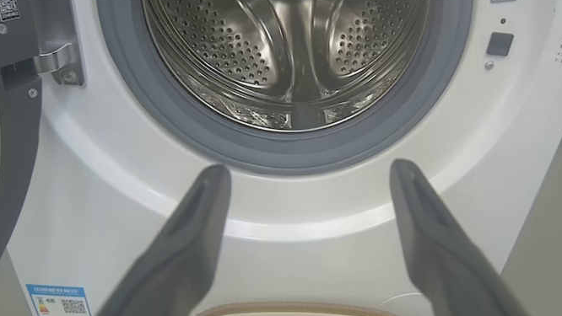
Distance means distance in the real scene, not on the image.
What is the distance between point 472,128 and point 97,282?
18.48 inches

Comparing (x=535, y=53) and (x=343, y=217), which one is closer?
(x=535, y=53)

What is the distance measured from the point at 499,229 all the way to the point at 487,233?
0.64 inches

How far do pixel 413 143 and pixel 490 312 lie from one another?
1.314 ft

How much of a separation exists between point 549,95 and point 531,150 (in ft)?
0.215

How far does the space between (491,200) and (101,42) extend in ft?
1.449

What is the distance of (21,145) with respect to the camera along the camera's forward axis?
0.351 m

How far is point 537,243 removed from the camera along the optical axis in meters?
0.840

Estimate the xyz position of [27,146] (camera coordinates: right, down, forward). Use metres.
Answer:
(-0.208, -0.010, 0.358)

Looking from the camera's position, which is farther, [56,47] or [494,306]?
[56,47]

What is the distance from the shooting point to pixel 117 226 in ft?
1.557

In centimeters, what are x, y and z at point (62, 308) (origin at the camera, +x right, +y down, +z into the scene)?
(-26.9, 18.8, 54.9)

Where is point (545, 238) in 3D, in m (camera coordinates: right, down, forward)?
(0.575, 0.179, 0.855)

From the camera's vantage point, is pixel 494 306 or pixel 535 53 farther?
pixel 535 53

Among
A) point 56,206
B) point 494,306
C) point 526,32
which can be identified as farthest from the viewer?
point 56,206

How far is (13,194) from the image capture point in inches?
14.07

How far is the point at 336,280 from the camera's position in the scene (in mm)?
526

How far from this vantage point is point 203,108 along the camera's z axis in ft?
1.500

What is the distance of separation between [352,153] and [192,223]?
0.374 metres

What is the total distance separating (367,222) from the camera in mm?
482

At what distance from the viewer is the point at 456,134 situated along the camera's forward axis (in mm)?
434

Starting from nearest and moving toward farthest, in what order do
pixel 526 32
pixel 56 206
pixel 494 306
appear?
pixel 494 306, pixel 526 32, pixel 56 206

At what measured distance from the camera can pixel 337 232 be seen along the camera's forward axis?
19.15 inches
